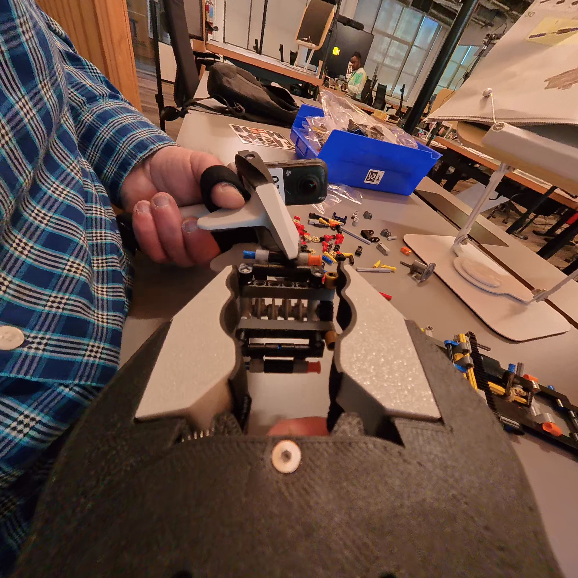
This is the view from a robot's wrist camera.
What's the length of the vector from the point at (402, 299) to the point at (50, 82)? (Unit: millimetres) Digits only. 346
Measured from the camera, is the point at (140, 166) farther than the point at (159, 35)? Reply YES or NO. NO
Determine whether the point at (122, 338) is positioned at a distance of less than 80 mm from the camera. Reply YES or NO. NO
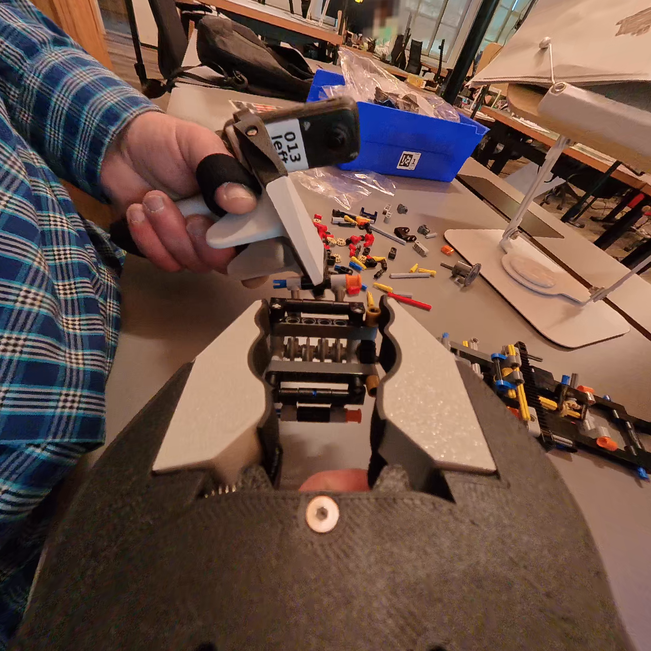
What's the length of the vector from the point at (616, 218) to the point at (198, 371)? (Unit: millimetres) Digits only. 5011
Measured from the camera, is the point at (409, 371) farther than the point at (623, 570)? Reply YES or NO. NO
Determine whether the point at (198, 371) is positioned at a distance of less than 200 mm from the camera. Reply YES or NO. YES
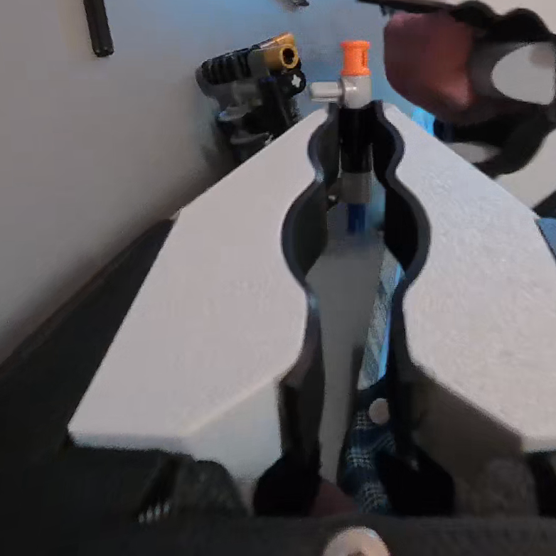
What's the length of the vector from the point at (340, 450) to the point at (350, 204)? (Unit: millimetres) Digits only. 125
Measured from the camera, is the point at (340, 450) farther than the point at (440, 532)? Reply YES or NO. YES
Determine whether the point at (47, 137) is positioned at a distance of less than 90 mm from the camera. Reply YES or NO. NO
